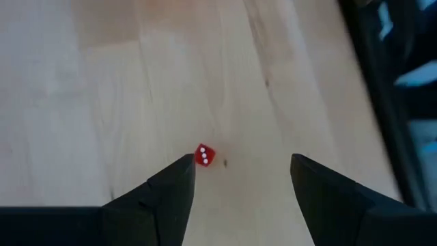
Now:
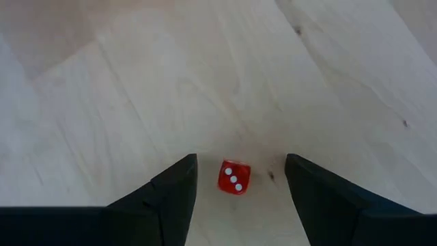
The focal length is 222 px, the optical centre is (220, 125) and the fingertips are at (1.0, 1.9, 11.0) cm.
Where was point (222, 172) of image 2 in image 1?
[198, 150]
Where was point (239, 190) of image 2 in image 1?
[205, 163]
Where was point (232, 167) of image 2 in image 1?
[205, 147]
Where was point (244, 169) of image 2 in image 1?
[211, 151]
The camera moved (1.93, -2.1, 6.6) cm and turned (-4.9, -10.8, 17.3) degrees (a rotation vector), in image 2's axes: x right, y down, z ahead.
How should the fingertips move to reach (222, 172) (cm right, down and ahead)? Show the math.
Match in image 1: (198, 150)
Lens distortion: small
Without the rotation = (198, 150) rotated by (4.9, 10.8, -17.3) degrees = (245, 130)
Shift in y = 130 - 172 = -42 px
Pixels from centre = 130 - 125 = 5 px
Depth = (focal length * move down - pixels from centre * move ahead) / shift = (222 * (-2.1) - 5 * 6.6) / (-42) = (-466.2 - 33) / (-42) = -499.2 / (-42) = 11.9 cm
Right of the camera = (x - centre x) * depth / focal length = (222 - 220) * 11.9 / 222 = 0.1 cm
Down from the camera = (y - centre y) * depth / focal length = (172 - 125) * 11.9 / 222 = 2.5 cm
From the fingertips = (right, down, depth) - fingertips = (0.1, 2.5, 11.9) - (1.0, 1.9, 11.0) = (-0.9, 0.6, 0.9) cm
Between the fingers? maybe
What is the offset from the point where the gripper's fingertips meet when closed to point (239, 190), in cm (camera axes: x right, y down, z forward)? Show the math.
Match in image 1: (205, 163)
Lens distortion: small
Without the rotation = (205, 163) rotated by (4.9, 10.8, -17.3) degrees = (255, 141)
Shift in y = 141 - 190 = -49 px
Pixels from centre = 141 - 125 = 16 px
Depth = (focal length * move down - pixels from centre * move ahead) / shift = (222 * (-2.1) - 16 * 6.6) / (-49) = (-466.2 - 105.6) / (-49) = -571.8 / (-49) = 11.7 cm
Right of the camera = (x - centre x) * depth / focal length = (239 - 220) * 11.7 / 222 = 1.0 cm
Down from the camera = (y - centre y) * depth / focal length = (190 - 125) * 11.7 / 222 = 3.4 cm
From the fingertips = (right, down, depth) - fingertips = (1.0, 3.4, 11.7) - (1.0, 1.9, 11.0) = (0.0, 1.5, 0.7) cm
Between the fingers? maybe
